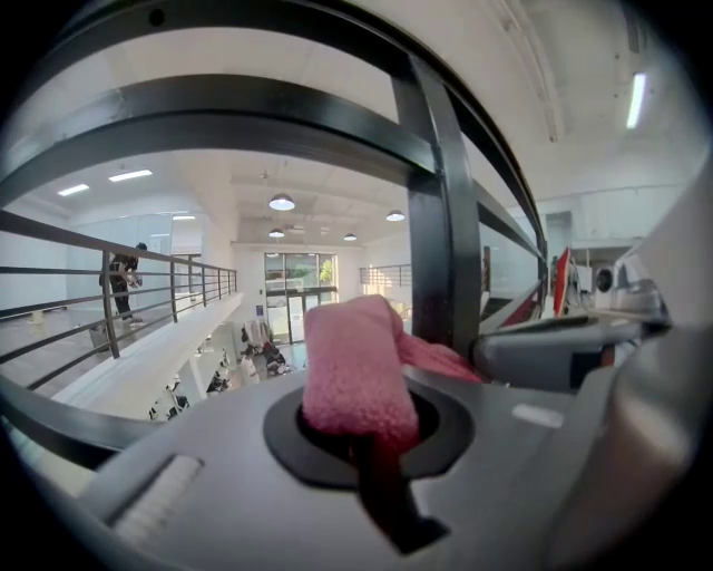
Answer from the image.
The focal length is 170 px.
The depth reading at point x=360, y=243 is 25.4 ft.
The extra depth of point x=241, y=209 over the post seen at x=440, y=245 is 15.4 ft.
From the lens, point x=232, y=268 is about 18.3 ft away.
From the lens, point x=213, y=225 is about 11.1 ft away.
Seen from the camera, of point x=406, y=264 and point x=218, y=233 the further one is point x=406, y=264.
